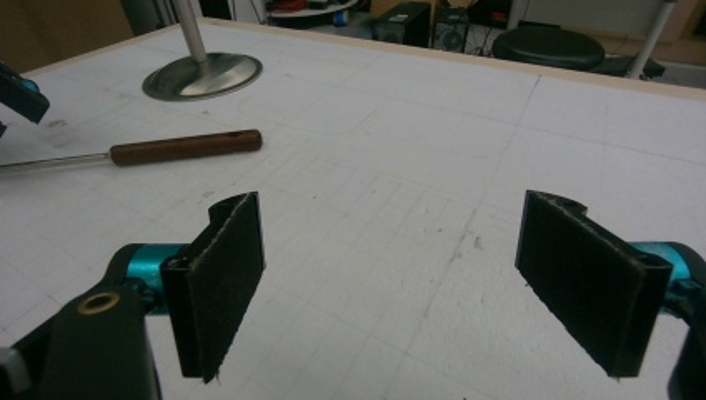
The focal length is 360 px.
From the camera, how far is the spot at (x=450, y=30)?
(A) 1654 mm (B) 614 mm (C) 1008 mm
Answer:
(A)
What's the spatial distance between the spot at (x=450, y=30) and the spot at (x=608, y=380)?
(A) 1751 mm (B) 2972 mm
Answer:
(A)
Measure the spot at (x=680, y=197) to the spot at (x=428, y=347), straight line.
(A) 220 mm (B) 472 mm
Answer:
(A)
